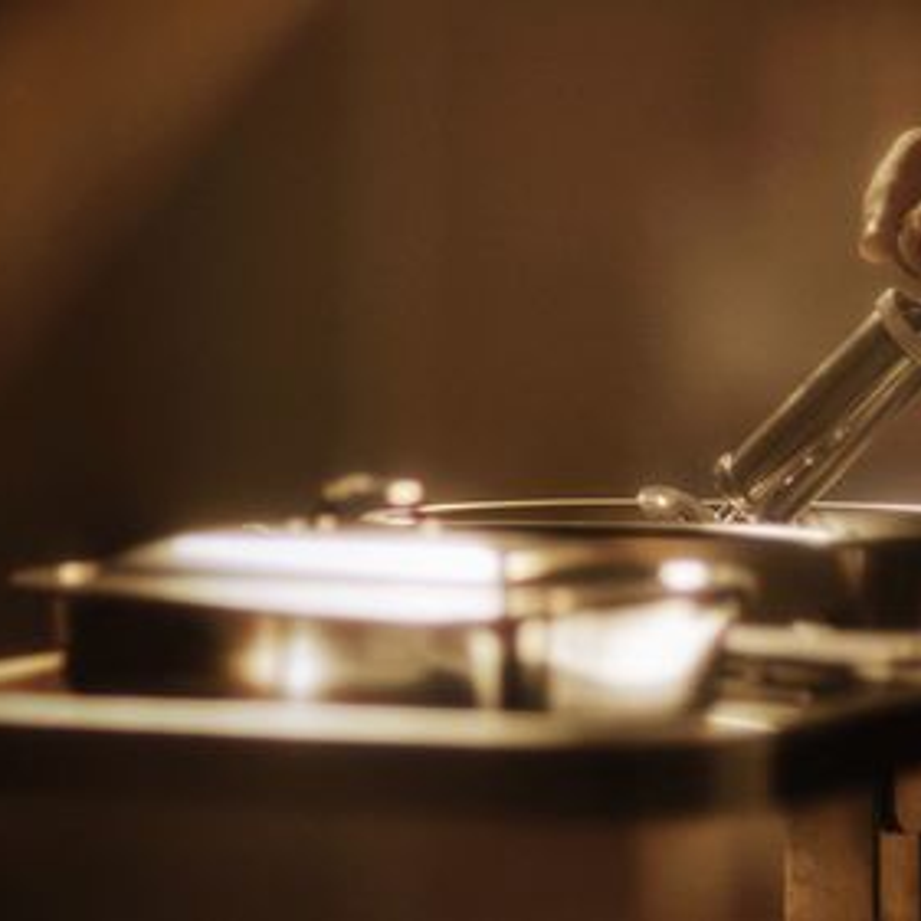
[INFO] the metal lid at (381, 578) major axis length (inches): 10.1
